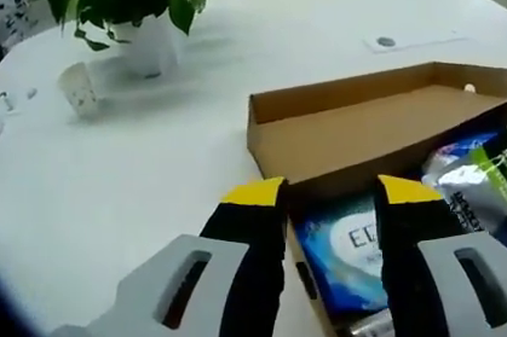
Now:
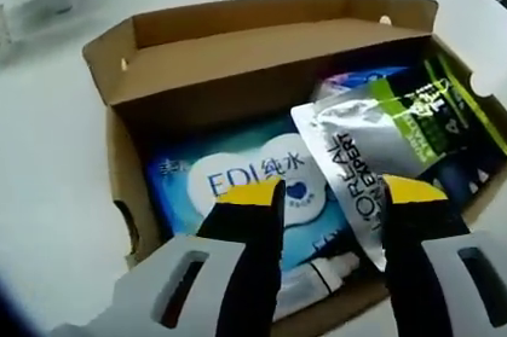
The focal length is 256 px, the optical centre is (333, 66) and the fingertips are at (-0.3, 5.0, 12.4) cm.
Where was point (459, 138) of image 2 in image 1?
out of view
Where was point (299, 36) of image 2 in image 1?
[401, 108]
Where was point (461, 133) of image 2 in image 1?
out of view
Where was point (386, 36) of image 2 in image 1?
[476, 108]
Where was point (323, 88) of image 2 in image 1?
[436, 157]
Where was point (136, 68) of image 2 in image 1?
[272, 146]
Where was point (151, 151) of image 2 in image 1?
[300, 216]
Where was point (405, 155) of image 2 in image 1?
[498, 201]
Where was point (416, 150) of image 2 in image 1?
[505, 197]
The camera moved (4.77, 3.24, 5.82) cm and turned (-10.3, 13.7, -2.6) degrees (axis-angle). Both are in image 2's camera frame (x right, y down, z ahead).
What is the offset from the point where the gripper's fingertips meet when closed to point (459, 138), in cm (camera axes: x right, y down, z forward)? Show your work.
Match in image 1: out of view, so can't triangulate
Depth by eye ~ 18.2 cm
Right of the camera ~ 10.1 cm
Down from the camera ~ 5.8 cm
From the fingertips = (right, down, depth) - fingertips = (10.1, 5.8, 18.2) - (-0.3, 5.0, 12.4) = (10.4, 0.8, 5.8) cm
Is that point where the fingertips would close? no
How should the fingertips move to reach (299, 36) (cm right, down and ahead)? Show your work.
Match in image 1: (401, 108)
Lens distortion: too large to triangulate
Depth by eye ~ 26.5 cm
Right of the camera = (x - centre x) * depth / focal length = (299 - 333) * 26.5 / 256 = -3.5 cm
Down from the camera = (y - centre y) * depth / focal length = (36 - 66) * 26.5 / 256 = -3.1 cm
From the fingertips = (right, down, depth) - fingertips = (-3.5, -3.1, 26.5) - (-0.3, 5.0, 12.4) = (-3.2, -8.1, 14.1) cm
Is that point where the fingertips would close? no
